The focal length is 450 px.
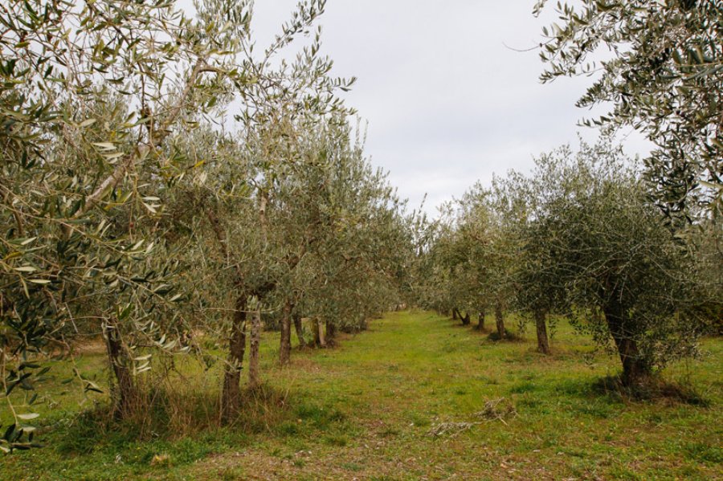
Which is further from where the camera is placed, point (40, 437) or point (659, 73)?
point (40, 437)

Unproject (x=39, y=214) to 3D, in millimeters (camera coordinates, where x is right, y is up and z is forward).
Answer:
(-2250, 180, 3178)

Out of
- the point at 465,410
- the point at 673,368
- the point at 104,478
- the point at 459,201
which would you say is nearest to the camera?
the point at 104,478

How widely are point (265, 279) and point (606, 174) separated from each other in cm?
1050

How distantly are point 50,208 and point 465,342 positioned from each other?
2905cm

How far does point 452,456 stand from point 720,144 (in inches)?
297

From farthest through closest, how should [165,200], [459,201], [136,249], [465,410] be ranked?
[459,201] → [465,410] → [165,200] → [136,249]

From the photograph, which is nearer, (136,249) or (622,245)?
(136,249)

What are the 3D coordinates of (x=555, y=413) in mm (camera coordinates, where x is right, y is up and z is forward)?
(4872, -4358, 11414)

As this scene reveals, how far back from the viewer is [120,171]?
430 centimetres

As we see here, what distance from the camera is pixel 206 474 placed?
315 inches

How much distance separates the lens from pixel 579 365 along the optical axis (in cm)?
1831

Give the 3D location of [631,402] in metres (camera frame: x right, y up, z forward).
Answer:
(6.89, -4.15, 11.62)

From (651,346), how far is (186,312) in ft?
35.5

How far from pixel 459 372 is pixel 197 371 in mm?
10769

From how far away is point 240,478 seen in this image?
7.88 meters

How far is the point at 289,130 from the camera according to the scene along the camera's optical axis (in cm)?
591

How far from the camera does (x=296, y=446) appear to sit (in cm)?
978

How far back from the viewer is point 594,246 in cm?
1134

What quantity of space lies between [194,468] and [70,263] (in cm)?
631

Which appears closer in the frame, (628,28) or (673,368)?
(628,28)

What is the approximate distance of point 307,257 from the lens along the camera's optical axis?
11102 millimetres

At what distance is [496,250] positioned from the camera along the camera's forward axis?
1989 cm
